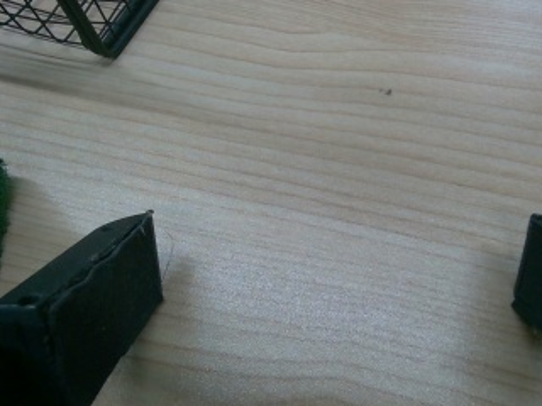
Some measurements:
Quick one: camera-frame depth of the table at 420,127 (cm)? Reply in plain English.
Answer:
In camera coordinates, the table at 420,127 has a depth of 11.7 centimeters.
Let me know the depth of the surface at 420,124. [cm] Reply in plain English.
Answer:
The distance between the lens and the surface at 420,124 is 11.7 centimeters.
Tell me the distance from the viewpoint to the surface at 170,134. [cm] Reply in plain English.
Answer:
Measured from the camera, the surface at 170,134 is 12.3 centimeters away.
